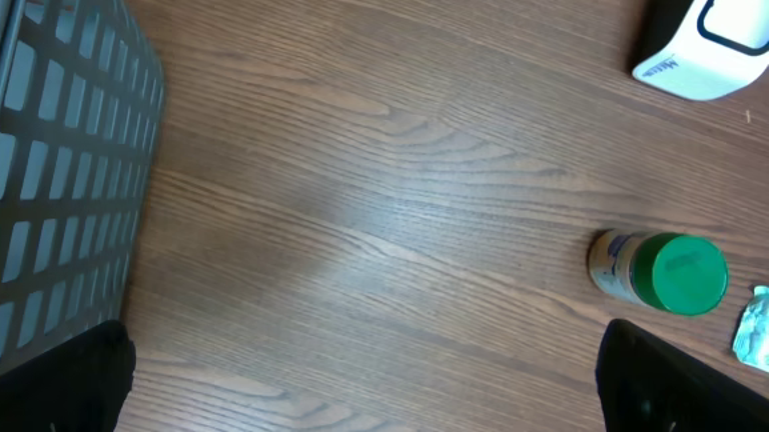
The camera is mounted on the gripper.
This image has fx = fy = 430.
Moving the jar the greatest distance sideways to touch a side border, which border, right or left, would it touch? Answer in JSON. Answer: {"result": "left"}
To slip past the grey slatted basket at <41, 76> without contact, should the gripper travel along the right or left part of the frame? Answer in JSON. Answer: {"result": "right"}
